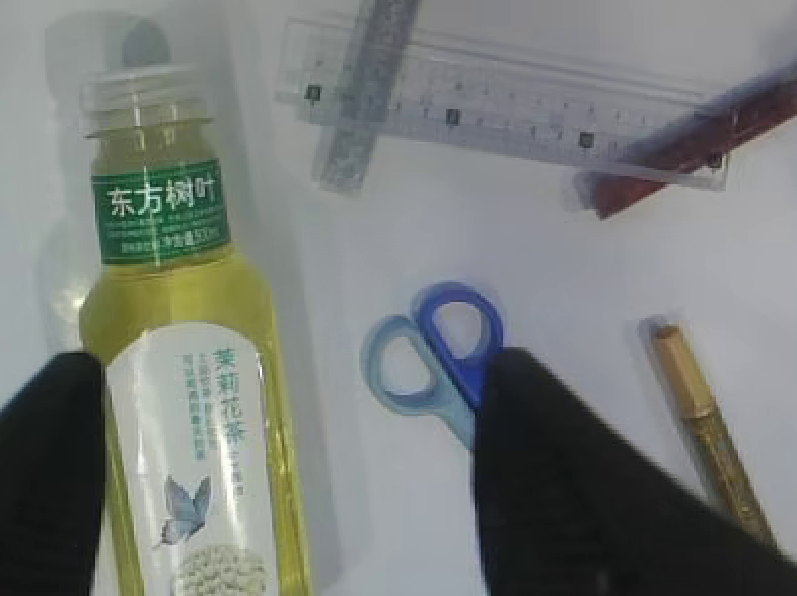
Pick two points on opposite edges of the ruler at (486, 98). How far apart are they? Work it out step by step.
Physical span ≈ 15.1 cm
Edges: (278, 69), (682, 127)
Span in the image = √((682 - 278)² + (127 - 69)²) = 408 px
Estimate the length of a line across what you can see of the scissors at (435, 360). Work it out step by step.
Physical span ≈ 5.0 cm
Edges: (409, 414), (470, 288)
Span in the image = √((470 - 409)² + (414 - 288)²) = 140 px
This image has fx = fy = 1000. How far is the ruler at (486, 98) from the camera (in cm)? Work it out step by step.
Distance from the camera = focal length × physical span / span in the image = 1000 × 15.1 / 408 = 37.0 cm
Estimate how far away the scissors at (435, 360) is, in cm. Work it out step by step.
Distance from the camera = focal length × physical span / span in the image = 1000 × 5.0 / 140 = 35.7 cm
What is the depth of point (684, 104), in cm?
37.2
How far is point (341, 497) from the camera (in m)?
0.36
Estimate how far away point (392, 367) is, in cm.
36.2
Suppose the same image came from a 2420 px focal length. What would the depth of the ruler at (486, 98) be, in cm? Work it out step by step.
Distance from the camera = focal length × physical span / span in the image = 2420 × 15.1 / 408 = 89.6 cm
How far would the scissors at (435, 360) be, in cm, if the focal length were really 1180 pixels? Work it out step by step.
Distance from the camera = focal length × physical span / span in the image = 1180 × 5.0 / 140 = 42.1 cm
